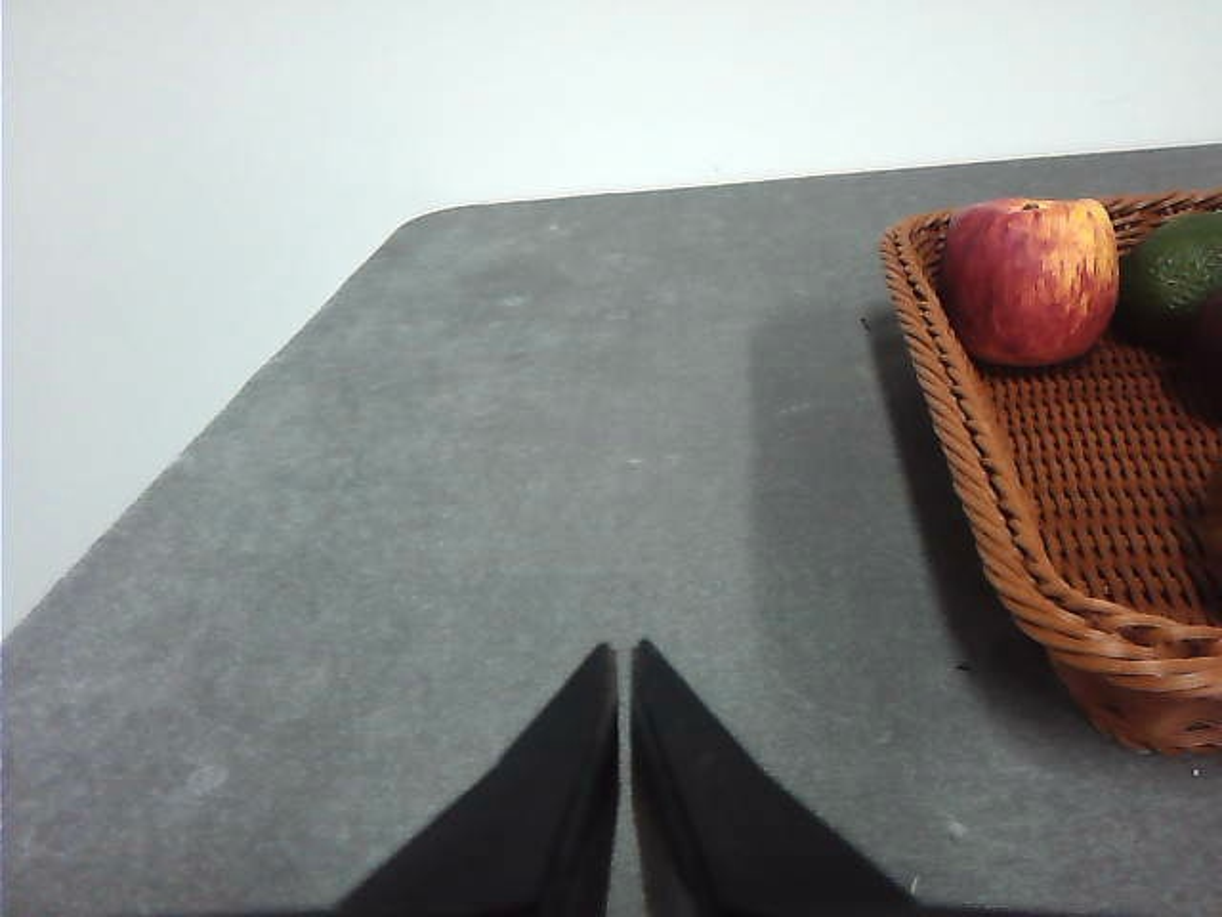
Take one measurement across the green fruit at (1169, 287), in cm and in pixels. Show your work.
True size ≈ 5.5 cm
Edges: (1169, 220), (1169, 350)
Size in the image = 350 - 220 = 130 px
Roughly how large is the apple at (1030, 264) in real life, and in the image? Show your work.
True size ≈ 6.7 cm
Edges: (1030, 199), (1030, 365)
Size in the image = 365 - 199 = 166 px
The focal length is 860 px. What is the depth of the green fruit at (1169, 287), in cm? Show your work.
Distance from the camera = focal length × true size / size in the image = 860 × 5.5 / 130 = 36.4 cm
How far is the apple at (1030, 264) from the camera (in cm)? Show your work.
Distance from the camera = focal length × true size / size in the image = 860 × 6.7 / 166 = 34.7 cm
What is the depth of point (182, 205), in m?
0.760
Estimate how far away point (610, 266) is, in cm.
58.8
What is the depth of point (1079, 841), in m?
0.214
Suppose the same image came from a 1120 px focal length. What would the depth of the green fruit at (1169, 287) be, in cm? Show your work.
Distance from the camera = focal length × true size / size in the image = 1120 × 5.5 / 130 = 47.4 cm
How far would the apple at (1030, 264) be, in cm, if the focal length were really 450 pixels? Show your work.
Distance from the camera = focal length × true size / size in the image = 450 × 6.7 / 166 = 18.2 cm
